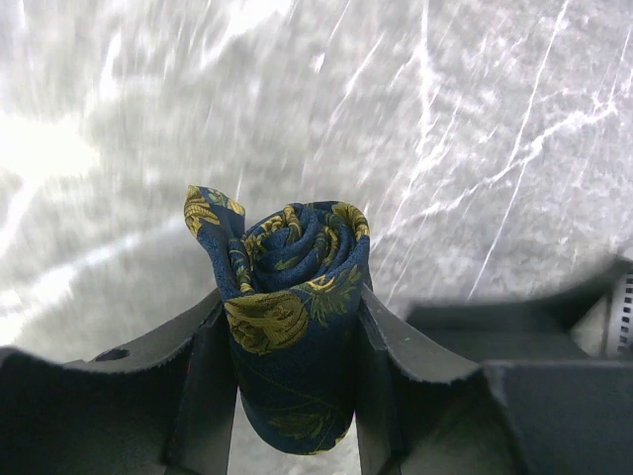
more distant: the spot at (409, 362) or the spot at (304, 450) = spot at (304, 450)
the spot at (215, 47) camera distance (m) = 0.205
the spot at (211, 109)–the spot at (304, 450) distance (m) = 0.169
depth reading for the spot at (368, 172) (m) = 0.259
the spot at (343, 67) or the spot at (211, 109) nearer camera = spot at (211, 109)
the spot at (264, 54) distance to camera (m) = 0.219
